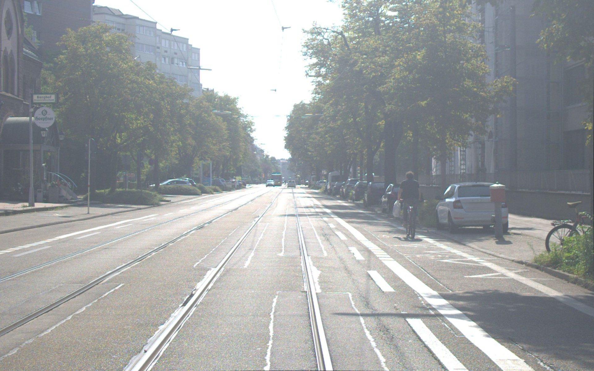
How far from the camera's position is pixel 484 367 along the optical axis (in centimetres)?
866

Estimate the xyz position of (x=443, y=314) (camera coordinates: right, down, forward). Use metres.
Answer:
(1.68, 1.49, 11.94)

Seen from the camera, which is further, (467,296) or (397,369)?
(467,296)

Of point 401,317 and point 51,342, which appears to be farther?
point 401,317

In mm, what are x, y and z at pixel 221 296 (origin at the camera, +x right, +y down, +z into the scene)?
(-937, 1450, 13498)

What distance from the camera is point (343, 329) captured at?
1070cm

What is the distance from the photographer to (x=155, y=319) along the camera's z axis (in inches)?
449

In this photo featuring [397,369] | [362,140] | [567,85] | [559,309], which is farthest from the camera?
[362,140]

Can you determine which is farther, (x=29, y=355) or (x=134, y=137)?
(x=134, y=137)

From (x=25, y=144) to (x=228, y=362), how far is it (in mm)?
46025

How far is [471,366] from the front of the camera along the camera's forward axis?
8698mm

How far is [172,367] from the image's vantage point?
28.1 feet

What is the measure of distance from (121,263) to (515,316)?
327 inches

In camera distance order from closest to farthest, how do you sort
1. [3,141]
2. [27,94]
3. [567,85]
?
[3,141] → [27,94] → [567,85]

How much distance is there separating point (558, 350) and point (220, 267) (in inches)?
354

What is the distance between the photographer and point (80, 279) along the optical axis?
1557 cm

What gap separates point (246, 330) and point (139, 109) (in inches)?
2030

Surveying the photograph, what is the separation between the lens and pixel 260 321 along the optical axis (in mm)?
11205

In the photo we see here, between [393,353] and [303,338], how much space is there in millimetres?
1026

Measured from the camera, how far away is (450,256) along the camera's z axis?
20.7m

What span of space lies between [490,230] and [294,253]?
474 inches

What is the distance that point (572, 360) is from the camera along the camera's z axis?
8932 mm

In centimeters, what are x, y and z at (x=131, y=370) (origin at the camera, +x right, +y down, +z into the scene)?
(-129, 147, 834)
